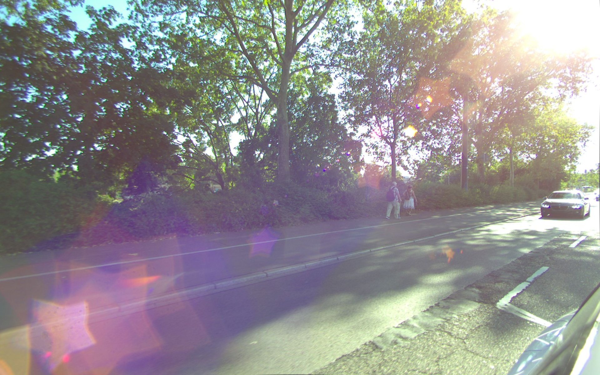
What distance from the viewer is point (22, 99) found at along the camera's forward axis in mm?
9044

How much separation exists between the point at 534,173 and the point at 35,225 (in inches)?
1939

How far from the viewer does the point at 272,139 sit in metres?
13.0

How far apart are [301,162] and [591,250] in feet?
31.0

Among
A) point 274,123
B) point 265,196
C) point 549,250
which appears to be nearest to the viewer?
point 549,250

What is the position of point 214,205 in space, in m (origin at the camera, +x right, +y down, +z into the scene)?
(-2.53, 0.63, 9.64)

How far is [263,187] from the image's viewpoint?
1152cm

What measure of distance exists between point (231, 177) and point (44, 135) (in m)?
9.16

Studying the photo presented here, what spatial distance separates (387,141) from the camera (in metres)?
21.8

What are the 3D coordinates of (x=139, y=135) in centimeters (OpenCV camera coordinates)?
(-470, -139, 931)

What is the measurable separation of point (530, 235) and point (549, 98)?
3149 cm

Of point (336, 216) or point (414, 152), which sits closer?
point (336, 216)

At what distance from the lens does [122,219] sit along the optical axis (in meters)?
7.83

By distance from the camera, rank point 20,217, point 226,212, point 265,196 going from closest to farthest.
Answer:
point 20,217, point 226,212, point 265,196

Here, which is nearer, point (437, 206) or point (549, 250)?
point (549, 250)

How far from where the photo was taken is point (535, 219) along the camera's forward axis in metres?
14.5

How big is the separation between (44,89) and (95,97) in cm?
110

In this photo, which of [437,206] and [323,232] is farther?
[437,206]

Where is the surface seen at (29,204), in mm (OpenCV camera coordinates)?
(-5783, 434, 6729)

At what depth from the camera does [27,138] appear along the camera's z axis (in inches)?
349

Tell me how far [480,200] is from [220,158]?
2016 centimetres

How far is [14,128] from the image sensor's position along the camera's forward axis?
8.11 m

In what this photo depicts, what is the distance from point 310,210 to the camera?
38.7 feet
